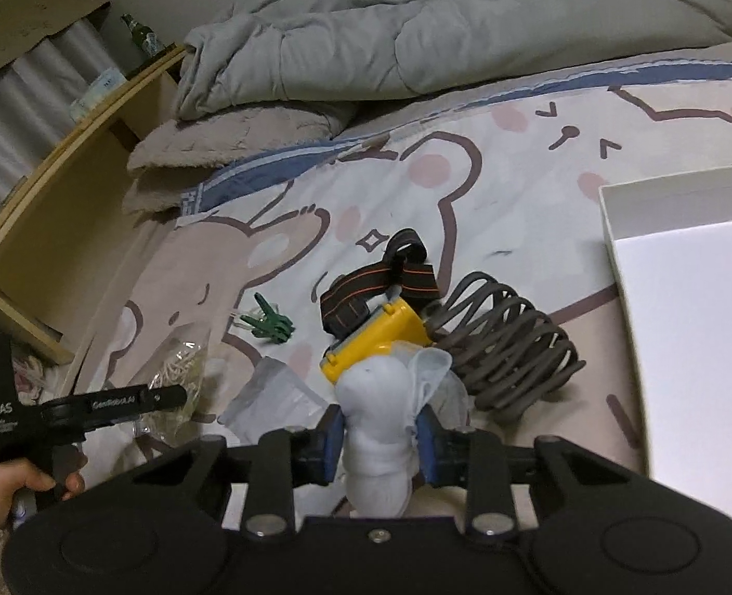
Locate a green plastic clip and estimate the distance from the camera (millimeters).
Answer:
(270, 324), 357 millimeters

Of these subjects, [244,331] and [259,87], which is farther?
[259,87]

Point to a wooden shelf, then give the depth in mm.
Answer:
[88,129], 618 mm

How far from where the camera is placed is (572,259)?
0.255 metres

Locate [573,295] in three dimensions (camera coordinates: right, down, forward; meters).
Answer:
(0.141, -0.003, 0.238)

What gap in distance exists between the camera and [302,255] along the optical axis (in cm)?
42.9

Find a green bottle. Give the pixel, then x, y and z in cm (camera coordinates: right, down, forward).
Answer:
(140, 35), at (-74.6, -86.6, 88.8)

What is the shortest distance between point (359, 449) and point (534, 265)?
0.205m

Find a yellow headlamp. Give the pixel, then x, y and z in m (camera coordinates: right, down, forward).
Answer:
(377, 337), at (0.007, 0.026, 0.253)

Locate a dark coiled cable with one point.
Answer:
(509, 352)

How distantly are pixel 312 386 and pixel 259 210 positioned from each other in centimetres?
31.6

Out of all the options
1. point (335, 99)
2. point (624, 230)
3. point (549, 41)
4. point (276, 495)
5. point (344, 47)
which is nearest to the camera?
point (276, 495)

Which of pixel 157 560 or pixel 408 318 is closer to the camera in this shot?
pixel 157 560

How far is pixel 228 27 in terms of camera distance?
1.810 feet

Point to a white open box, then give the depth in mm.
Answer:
(696,290), 184 mm

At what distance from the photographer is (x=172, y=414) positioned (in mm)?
283

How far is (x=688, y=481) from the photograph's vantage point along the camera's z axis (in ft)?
0.427

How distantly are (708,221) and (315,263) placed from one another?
37.0cm

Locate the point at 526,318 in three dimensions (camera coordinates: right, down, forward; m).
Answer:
(0.088, 0.011, 0.201)

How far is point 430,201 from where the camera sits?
0.365 metres

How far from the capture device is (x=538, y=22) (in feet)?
1.379

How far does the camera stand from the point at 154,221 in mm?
764

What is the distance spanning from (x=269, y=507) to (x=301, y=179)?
19.94 inches
